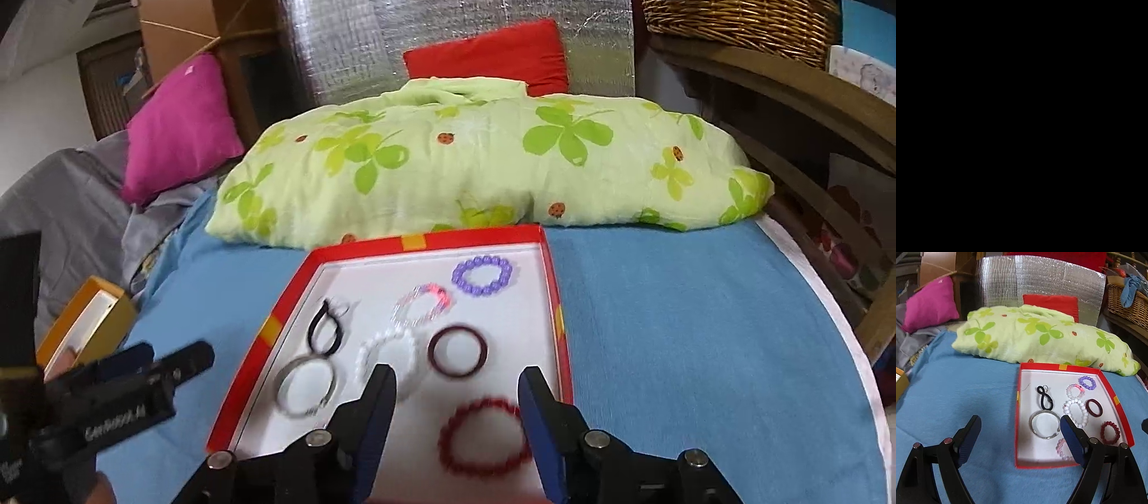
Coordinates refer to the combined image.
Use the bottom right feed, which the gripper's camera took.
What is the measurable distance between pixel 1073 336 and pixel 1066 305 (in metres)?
0.568

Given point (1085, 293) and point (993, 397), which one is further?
point (1085, 293)

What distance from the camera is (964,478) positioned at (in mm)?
130

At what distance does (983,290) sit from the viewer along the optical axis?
2.389 feet

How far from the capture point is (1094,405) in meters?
0.255

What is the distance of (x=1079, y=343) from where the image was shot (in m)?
0.338

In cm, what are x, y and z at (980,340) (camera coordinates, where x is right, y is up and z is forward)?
(-12.9, 11.7, 34.4)

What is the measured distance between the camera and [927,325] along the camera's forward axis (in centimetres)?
47.5

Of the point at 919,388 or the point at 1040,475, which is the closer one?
the point at 1040,475

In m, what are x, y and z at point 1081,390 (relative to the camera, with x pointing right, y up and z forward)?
(0.160, -0.032, 0.292)

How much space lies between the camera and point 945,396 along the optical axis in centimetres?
26.5

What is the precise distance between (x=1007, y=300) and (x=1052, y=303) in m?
0.355

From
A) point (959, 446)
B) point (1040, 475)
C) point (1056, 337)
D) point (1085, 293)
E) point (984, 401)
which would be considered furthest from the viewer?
point (1085, 293)

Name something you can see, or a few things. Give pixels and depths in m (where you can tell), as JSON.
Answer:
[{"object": "small ring", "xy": [1046, 388]}, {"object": "silver bangle", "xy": [1046, 424]}, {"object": "red box", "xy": [1109, 386], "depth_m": 0.283}, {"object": "dark maroon bangle", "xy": [1094, 408]}, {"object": "white bead bracelet", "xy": [1076, 412]}, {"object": "blue blanket", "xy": [952, 391], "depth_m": 0.279}]

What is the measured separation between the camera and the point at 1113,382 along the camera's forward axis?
1.126 feet

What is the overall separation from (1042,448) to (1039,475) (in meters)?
0.052

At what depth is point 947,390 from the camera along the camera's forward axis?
0.280 m

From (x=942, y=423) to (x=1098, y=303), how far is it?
1.150 metres
